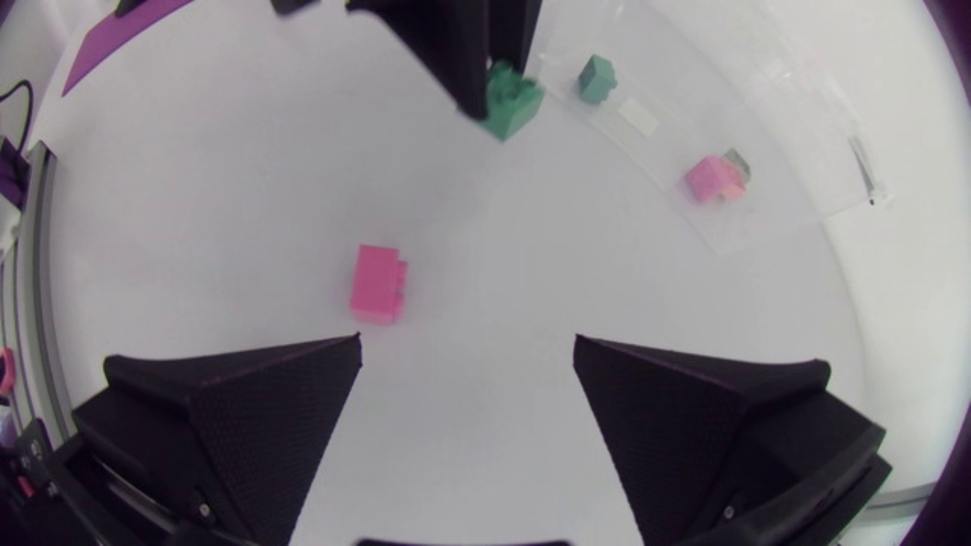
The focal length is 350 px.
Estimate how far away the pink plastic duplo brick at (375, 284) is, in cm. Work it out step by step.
True span: about 2.2 cm
Endpoints: (354, 282), (402, 288)
Apparent span = sqrt((402 - 354)^2 + (288 - 282)^2) = 48 px
Depth = focal length * true span / apparent span = 350 * 2.2 / 48 = 16.0 cm
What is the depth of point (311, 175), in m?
0.194
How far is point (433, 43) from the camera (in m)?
0.103
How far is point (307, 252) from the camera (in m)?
0.178
